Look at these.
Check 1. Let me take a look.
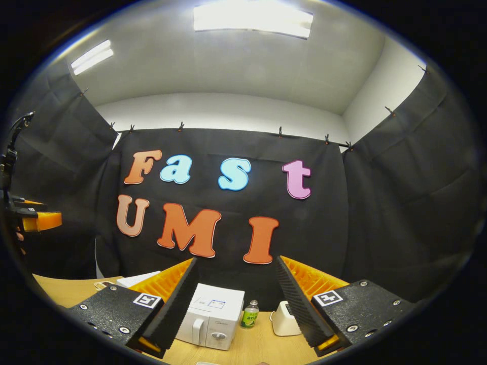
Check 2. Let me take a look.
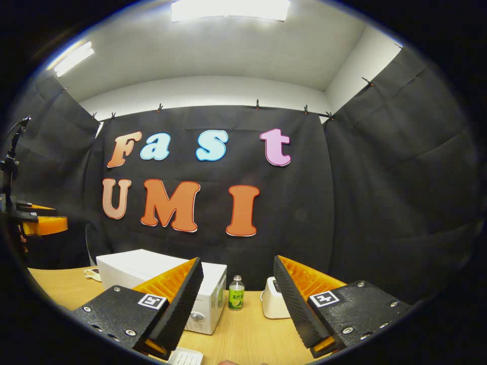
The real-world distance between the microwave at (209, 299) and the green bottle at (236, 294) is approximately 27.7 cm.
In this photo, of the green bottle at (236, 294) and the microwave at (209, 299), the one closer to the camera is the microwave.
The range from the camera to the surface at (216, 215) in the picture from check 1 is 87.4 cm.
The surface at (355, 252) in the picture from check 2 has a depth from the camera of 62.3 cm.
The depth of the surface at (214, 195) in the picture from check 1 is 92.5 cm.
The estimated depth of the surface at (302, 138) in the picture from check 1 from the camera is 111.3 cm.
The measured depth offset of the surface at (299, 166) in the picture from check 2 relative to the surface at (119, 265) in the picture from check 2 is 58.5 cm.
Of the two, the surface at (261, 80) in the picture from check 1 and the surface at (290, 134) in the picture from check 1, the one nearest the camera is the surface at (290, 134) in the picture from check 1.
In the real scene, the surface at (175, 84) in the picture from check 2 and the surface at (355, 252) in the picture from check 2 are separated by 269.2 cm, point to point.
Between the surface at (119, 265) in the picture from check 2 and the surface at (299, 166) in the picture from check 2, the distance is 104.0 cm.
